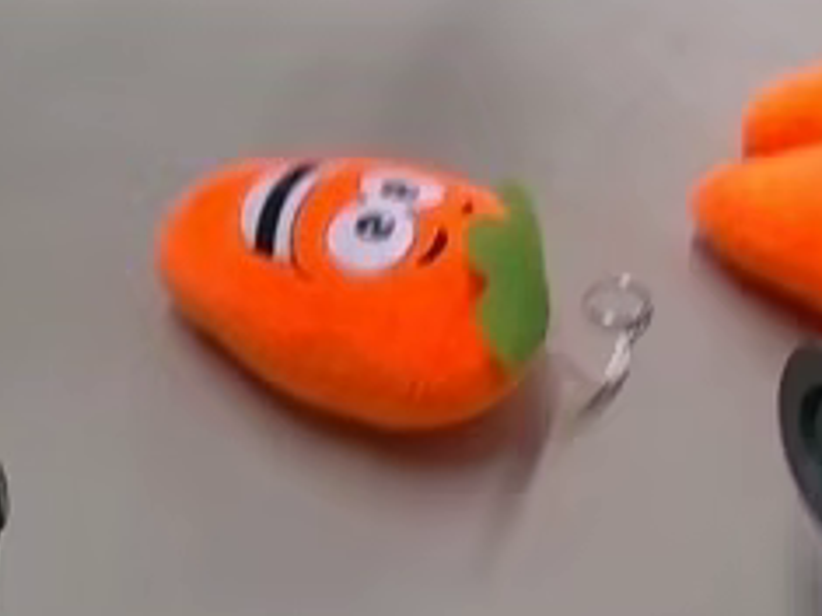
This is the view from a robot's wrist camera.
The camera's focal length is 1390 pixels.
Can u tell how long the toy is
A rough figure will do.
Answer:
Around 3 inches.
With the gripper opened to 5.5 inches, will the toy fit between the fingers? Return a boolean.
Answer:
True
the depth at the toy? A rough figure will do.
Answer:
Around 12 inches.
